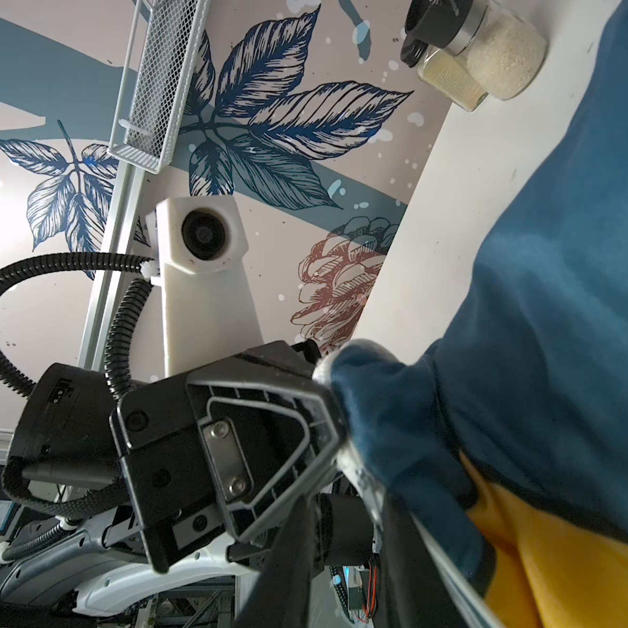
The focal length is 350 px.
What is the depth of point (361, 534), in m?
0.360
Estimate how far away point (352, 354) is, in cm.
10.8
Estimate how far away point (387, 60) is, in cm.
51.7
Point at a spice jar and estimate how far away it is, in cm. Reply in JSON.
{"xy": [441, 73], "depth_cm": 39.0}
